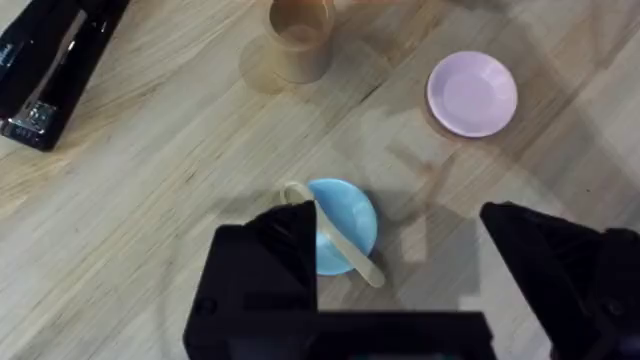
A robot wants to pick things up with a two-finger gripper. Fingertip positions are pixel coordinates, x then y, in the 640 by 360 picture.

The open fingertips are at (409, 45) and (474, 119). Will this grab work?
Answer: No

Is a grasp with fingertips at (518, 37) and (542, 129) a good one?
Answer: No

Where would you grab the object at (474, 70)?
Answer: [[432, 63], [503, 134]]

